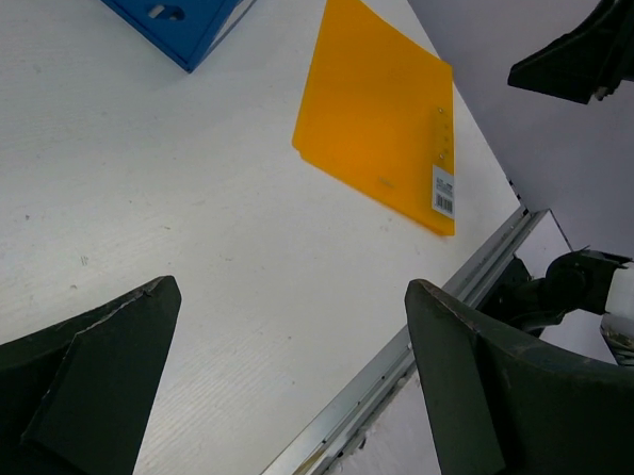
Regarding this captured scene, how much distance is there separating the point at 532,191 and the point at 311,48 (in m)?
0.506

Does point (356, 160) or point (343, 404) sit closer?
point (343, 404)

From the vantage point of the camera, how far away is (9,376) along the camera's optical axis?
6.5cm

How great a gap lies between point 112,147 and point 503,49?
0.651m

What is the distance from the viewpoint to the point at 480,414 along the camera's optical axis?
0.284 feet

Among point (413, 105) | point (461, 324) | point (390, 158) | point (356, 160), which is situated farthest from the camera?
point (413, 105)

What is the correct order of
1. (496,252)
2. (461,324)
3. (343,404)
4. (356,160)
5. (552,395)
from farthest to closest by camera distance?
(496,252) → (356,160) → (343,404) → (461,324) → (552,395)

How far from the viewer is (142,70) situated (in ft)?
1.174

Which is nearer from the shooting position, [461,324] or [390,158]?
[461,324]

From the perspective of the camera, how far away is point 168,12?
1.138ft

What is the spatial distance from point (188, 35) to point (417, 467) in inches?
17.82

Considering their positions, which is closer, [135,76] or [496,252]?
[135,76]

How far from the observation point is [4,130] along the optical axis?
0.279 m

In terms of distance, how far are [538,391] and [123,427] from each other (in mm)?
97

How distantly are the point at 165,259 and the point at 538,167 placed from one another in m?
0.684

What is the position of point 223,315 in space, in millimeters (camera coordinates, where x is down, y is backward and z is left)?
(63, -335, 76)

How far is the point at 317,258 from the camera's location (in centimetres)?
41.3

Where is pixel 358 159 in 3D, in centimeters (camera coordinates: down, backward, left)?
(-9.2, -49.3, -4.9)

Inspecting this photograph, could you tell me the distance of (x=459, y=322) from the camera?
0.100 m

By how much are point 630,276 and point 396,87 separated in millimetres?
363

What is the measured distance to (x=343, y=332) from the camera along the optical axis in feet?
1.329

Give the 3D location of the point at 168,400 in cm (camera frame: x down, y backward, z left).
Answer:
(11.6, -29.1, 10.5)

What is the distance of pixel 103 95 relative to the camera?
33.0 cm
